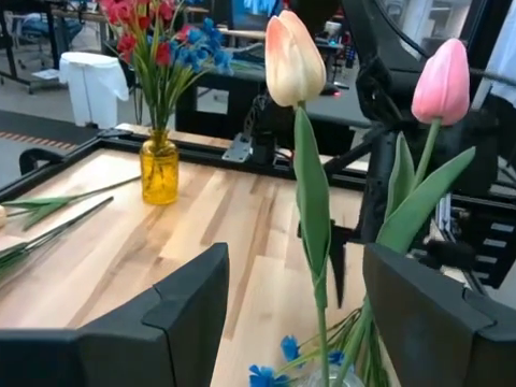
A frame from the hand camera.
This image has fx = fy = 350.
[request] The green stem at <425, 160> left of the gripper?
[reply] no
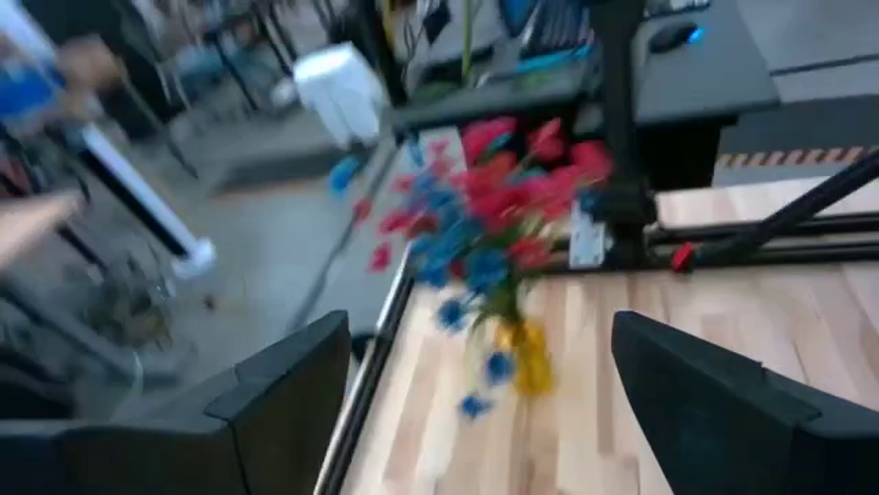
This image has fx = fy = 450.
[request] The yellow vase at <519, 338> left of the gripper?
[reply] no
